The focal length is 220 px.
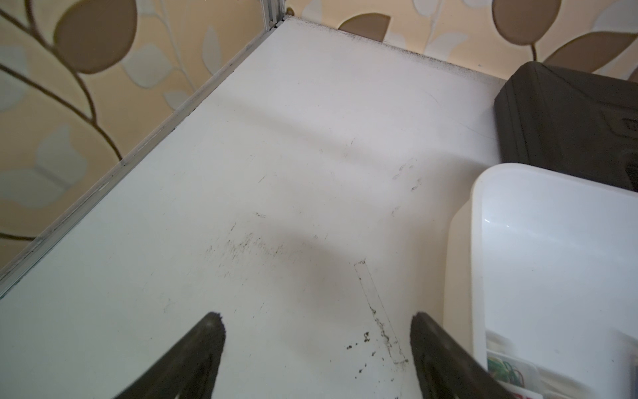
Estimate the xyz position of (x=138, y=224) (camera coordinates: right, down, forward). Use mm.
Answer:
(-189, 26, 234)

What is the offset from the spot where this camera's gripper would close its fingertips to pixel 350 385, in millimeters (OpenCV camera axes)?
(25, 89, 82)

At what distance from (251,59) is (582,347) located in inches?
20.31

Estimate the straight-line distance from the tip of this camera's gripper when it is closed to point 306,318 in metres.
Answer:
0.115

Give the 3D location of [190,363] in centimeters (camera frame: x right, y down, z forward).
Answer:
(-4.1, 5.0, 7.2)

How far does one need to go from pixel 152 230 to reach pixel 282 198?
13.7 cm

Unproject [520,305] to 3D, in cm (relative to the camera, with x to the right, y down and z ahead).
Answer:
(18.7, 9.2, 20.6)

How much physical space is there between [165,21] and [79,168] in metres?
0.215

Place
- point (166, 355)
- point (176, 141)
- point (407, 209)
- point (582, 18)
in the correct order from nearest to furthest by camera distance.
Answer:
point (166, 355) < point (407, 209) < point (176, 141) < point (582, 18)

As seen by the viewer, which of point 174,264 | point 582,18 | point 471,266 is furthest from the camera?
point 582,18

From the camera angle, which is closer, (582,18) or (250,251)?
(250,251)

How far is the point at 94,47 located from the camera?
0.821 feet

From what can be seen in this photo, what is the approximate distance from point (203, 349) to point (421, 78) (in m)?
0.428

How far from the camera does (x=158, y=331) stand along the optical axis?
19.0 cm

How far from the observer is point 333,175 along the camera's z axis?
27.1 centimetres

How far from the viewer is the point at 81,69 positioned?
247 mm

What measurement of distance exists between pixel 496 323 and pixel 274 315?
19.8cm

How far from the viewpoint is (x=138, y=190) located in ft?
0.830

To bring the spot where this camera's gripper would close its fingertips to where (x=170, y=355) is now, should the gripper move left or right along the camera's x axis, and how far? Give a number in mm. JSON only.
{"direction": "left", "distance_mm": 46}

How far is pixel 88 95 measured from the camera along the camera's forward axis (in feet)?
0.855

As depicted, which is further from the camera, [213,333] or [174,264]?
[174,264]

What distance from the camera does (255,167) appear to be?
27.3 centimetres

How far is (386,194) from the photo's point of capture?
26.2cm

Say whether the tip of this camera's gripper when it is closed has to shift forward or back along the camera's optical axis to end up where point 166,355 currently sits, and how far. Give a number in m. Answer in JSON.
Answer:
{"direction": "back", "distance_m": 0.026}

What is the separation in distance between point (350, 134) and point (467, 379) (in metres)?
0.274

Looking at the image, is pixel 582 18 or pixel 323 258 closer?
pixel 323 258

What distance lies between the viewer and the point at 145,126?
333mm
